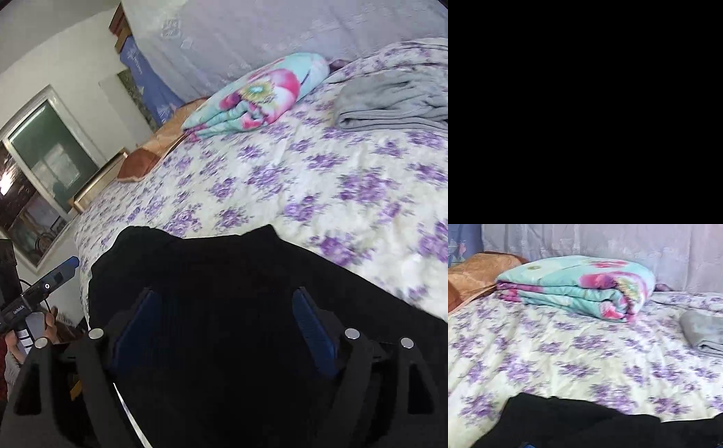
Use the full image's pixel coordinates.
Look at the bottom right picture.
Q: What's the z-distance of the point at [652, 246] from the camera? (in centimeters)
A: The point at [652, 246] has a depth from the camera of 83.9 cm.
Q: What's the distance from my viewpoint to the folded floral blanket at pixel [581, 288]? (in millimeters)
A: From the viewpoint of this photo, the folded floral blanket at pixel [581, 288] is 584 mm away.
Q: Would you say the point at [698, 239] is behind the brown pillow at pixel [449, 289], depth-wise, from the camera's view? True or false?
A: True.
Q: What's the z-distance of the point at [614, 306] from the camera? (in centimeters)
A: The point at [614, 306] appears at a camera distance of 54.6 cm.
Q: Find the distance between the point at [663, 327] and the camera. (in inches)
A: In this image, the depth of the point at [663, 327] is roughly 23.7 in.
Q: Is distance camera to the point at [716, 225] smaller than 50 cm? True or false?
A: False.
